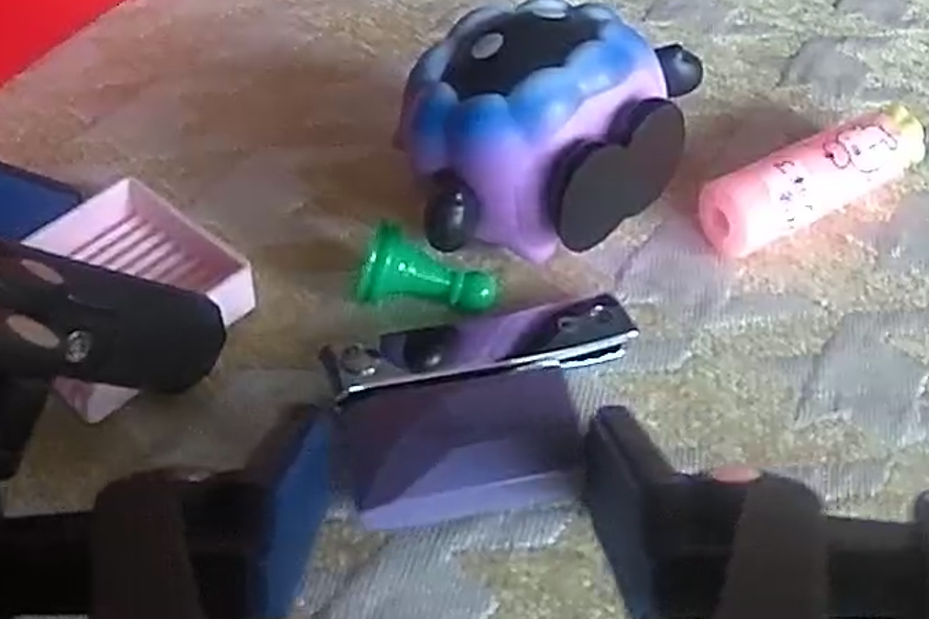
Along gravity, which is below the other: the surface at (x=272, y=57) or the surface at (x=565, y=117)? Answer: surface at (x=272, y=57)
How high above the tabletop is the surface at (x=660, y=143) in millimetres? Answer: 32
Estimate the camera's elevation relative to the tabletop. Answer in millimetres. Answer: 145
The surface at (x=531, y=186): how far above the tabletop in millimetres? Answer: 30
